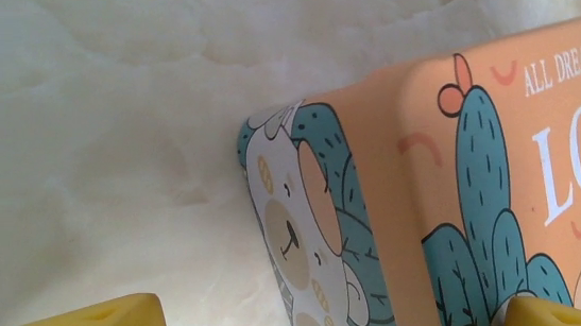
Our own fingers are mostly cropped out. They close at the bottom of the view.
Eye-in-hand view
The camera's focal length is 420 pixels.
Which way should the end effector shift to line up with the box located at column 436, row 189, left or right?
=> right
